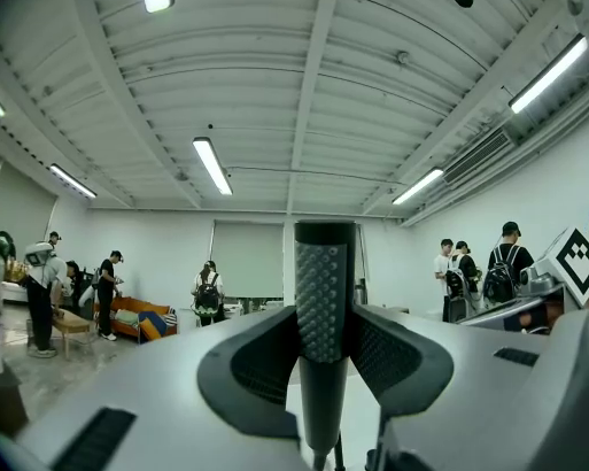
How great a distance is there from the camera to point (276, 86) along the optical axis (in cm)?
124.2

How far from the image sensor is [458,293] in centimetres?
161.2

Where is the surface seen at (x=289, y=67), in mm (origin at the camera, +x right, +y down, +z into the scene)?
(-88, -1352, 1054)

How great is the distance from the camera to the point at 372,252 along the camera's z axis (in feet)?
12.088

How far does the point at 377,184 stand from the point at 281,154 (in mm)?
1787

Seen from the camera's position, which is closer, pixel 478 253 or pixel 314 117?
pixel 314 117

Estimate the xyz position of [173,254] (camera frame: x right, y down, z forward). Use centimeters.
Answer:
(-245.3, 40.6, 326.0)

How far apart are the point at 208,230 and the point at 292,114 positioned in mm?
2845

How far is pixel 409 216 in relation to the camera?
3.713m

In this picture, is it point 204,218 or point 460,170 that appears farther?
point 204,218

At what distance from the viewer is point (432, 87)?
980 millimetres

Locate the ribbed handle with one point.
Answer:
(323, 264)

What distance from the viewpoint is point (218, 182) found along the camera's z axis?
7.345 feet

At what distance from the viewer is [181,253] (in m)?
3.296

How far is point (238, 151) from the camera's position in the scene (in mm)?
2089

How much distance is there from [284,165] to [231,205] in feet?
5.089

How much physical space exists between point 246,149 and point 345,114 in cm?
128.0

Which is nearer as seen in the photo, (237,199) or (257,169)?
(257,169)
